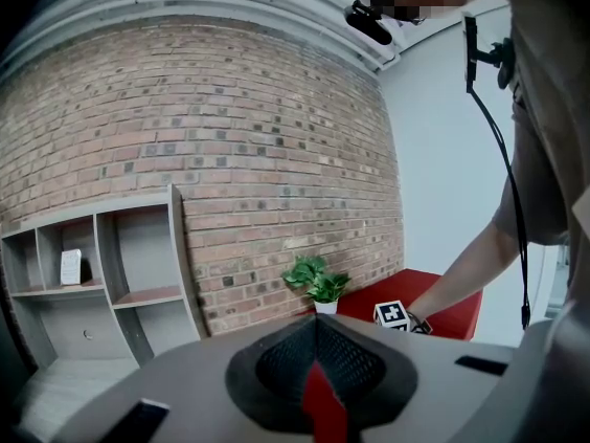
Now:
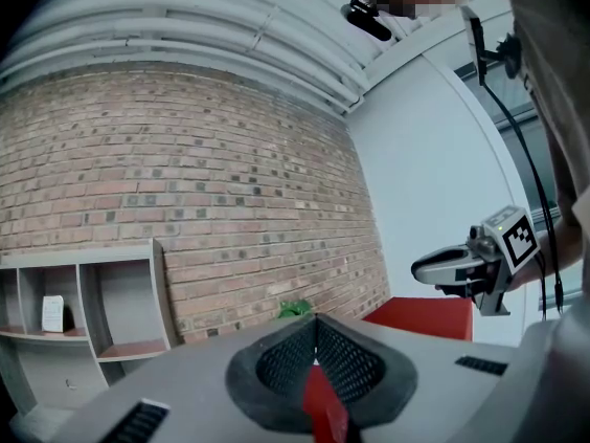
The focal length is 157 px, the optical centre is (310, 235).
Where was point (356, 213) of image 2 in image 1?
[381, 176]
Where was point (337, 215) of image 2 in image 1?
[361, 175]
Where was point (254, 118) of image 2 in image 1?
[279, 68]
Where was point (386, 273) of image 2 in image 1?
[403, 244]
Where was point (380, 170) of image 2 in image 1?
[411, 135]
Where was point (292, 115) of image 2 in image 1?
[320, 67]
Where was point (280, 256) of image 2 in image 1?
[299, 210]
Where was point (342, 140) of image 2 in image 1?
[373, 98]
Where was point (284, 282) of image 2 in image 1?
[301, 237]
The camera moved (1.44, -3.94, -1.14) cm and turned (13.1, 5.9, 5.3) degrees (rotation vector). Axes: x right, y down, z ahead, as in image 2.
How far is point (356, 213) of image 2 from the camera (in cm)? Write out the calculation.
In image 1: (381, 176)
Lens distortion: too large to triangulate
Depth ~ 120.6 cm
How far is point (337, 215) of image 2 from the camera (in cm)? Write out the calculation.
In image 1: (361, 175)
Lens distortion: small
With the camera's turn undone = (361, 175) rotated by (-13.1, -5.9, -5.3) degrees = (338, 211)
Disparity in y = 211 - 215 = -4 px, too small to triangulate
Depth ~ 105.7 cm
